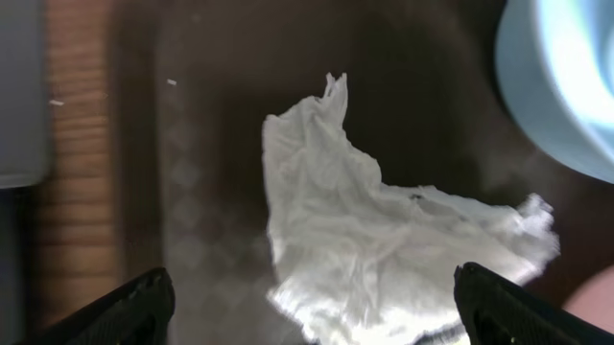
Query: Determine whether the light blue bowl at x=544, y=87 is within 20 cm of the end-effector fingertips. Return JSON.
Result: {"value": true}
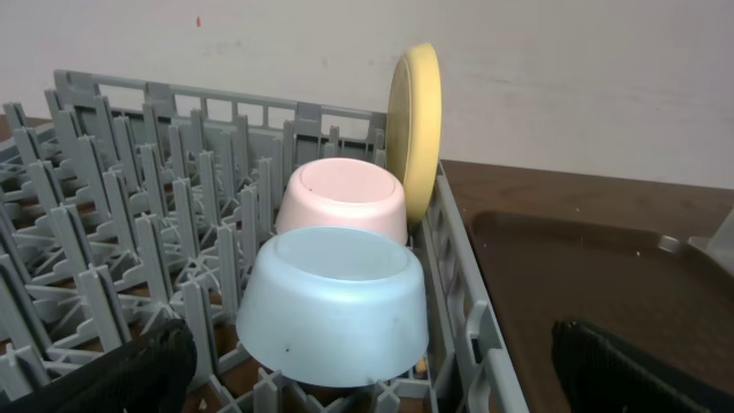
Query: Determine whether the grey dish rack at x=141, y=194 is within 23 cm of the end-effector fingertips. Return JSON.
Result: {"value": false}
